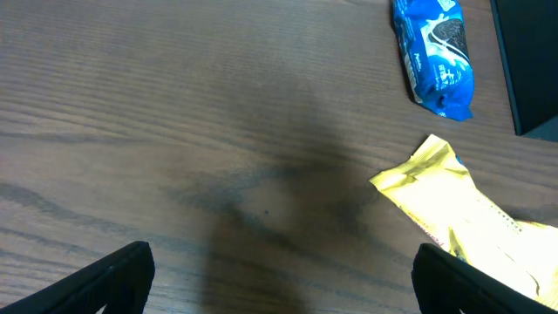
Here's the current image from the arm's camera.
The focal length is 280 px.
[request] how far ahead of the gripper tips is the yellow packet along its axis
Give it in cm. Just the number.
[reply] 8.7
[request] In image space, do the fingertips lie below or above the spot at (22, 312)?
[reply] above
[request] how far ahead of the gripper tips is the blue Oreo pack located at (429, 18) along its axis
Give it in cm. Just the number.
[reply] 19.2
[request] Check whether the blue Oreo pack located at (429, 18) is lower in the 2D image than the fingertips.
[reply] no
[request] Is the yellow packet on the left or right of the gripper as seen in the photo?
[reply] right
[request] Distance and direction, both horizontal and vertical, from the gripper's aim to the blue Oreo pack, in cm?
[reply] right 12.5 and up 7.3
